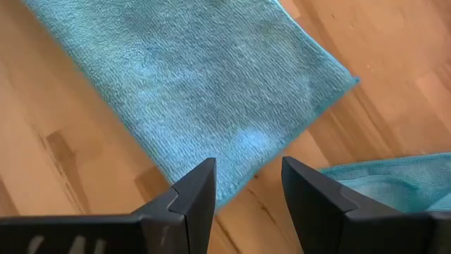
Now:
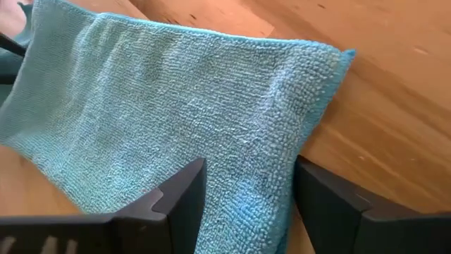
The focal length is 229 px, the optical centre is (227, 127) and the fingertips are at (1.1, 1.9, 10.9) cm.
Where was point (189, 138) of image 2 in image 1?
[228, 72]
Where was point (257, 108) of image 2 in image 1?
[286, 82]
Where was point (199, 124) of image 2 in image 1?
[240, 66]
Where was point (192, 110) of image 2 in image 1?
[239, 53]
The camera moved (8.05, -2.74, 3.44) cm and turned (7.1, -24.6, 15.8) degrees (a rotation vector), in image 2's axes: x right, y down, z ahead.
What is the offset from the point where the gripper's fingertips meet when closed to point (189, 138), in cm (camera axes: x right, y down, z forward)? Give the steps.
In image 1: (228, 72)
Lens distortion: small
Corrected for the turn = (228, 72) rotated by (-7.1, 24.6, -15.8) degrees = (318, 86)
Disparity in x = 318 - 189 = 129 px
Pixels from centre = 318 - 227 = 91 px
Depth = (focal length * move right - pixels from centre * move ahead) / disparity = (229 * 8.05 - 91 * 3.44) / 129 = (1843.45 - 313.04) / 129 = 1530.41 / 129 = 11.9 cm
Right of the camera = (x - centre x) * depth / focal length = (189 - 227) * 11.9 / 229 = -2.0 cm
Down from the camera = (y - centre y) * depth / focal length = (138 - 127) * 11.9 / 229 = 0.6 cm
From the fingertips = (right, down, depth) - fingertips = (-2.0, 0.6, 11.9) - (1.1, 1.9, 10.9) = (-3.1, -1.3, 1.0) cm
Is that point where the fingertips would close? maybe
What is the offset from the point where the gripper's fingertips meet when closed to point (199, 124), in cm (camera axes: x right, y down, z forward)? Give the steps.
In image 1: (240, 66)
Lens distortion: small
Corrected for the turn = (240, 66) rotated by (-7.1, 24.6, -15.8) degrees = (329, 75)
Disparity in x = 329 - 199 = 130 px
Pixels from centre = 329 - 227 = 102 px
Depth = (focal length * move right - pixels from centre * move ahead) / disparity = (229 * 8.05 - 102 * 3.44) / 130 = (1843.45 - 350.88) / 130 = 1492.57 / 130 = 11.5 cm
Right of the camera = (x - centre x) * depth / focal length = (199 - 227) * 11.5 / 229 = -1.4 cm
Down from the camera = (y - centre y) * depth / focal length = (124 - 127) * 11.5 / 229 = -0.2 cm
From the fingertips = (right, down, depth) - fingertips = (-1.4, -0.2, 11.5) - (1.1, 1.9, 10.9) = (-2.5, -2.1, 0.6) cm
Is that point where the fingertips would close? maybe
